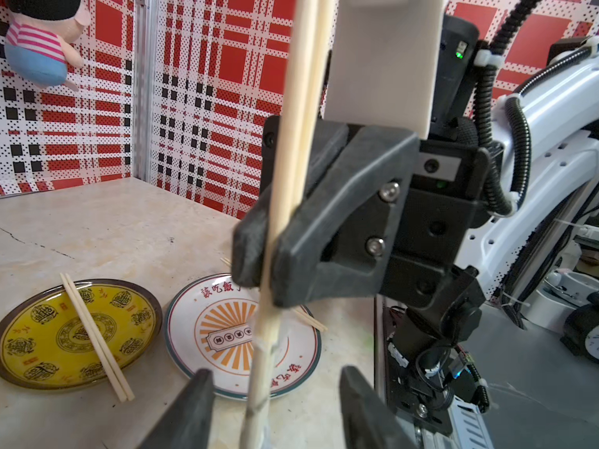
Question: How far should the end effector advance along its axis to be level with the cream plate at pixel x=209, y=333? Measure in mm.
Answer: 181

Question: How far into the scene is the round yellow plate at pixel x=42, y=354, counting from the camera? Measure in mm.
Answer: 262

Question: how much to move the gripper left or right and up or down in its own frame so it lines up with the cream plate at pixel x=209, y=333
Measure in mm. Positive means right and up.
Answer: -82, -169

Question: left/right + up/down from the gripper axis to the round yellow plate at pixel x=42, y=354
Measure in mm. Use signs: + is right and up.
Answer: -231, -132

